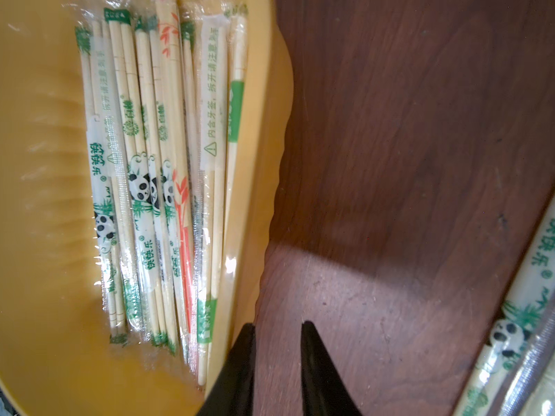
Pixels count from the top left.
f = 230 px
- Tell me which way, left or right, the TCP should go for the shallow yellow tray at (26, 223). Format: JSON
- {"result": "left"}
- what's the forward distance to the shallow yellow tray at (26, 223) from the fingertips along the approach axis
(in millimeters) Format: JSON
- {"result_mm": 64}
